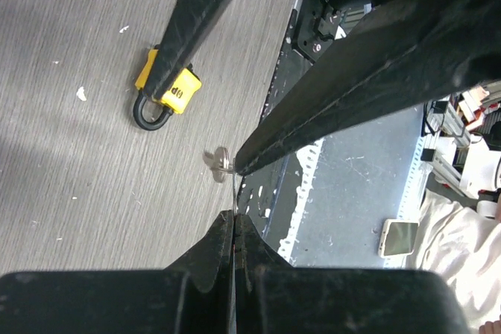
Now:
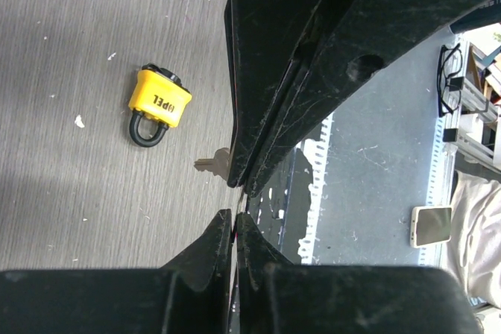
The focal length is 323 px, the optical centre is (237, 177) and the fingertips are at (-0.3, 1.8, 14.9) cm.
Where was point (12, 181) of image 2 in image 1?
[1, 148]
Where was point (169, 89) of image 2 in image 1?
[180, 74]
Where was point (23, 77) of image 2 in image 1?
[27, 37]
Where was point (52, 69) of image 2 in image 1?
[59, 33]
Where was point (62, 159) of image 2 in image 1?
[59, 132]
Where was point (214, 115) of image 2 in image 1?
[218, 105]
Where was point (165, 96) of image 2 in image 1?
[176, 81]
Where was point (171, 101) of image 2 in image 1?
[181, 87]
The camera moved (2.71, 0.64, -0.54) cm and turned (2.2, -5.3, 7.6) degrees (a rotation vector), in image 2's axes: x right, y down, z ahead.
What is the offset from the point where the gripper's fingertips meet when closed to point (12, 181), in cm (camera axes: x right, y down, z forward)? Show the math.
In image 1: (1, 148)
Lens distortion: small
With the camera's turn undone = (1, 148) rotated by (-2.2, 5.3, -7.6) degrees = (43, 189)
Disparity in x = 43 - 12 = 31 px
Pixels from centre = 43 - 237 = -194 px
Depth = (focal length × move right - pixels from centre × move ahead) / disparity = (323 × 2.71 - (-194) × (-0.54)) / 31 = (875.33 - 104.76) / 31 = 770.57 / 31 = 24.9 cm
Right of the camera ≈ -17.6 cm
Down from the camera ≈ 0.3 cm
Offset = (right, down, depth) - fingertips = (-17.6, 0.3, 24.9) - (-0.3, 1.8, 14.9) = (-17.3, -1.5, 10.0) cm
Is that point where the fingertips would close? no
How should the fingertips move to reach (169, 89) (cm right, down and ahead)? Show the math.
In image 1: (180, 74)
Lens distortion: small
With the camera's turn undone = (180, 74) rotated by (-2.2, 5.3, -7.6) degrees = (199, 95)
Disparity in x = 199 - 169 = 30 px
Pixels from centre = 199 - 237 = -38 px
Depth = (focal length × move right - pixels from centre × move ahead) / disparity = (323 × 2.71 - (-38) × (-0.54)) / 30 = (875.33 - 20.52) / 30 = 854.81 / 30 = 28.5 cm
Right of the camera = (x - centre x) × depth / focal length = (169 - 237) × 28.5 / 323 = -6.0 cm
Down from the camera = (y - centre y) × depth / focal length = (89 - 177) × 28.5 / 323 = -7.8 cm
Offset = (right, down, depth) - fingertips = (-6.0, -7.8, 28.5) - (-0.3, 1.8, 14.9) = (-5.7, -9.6, 13.6) cm
Is that point where the fingertips would close? no
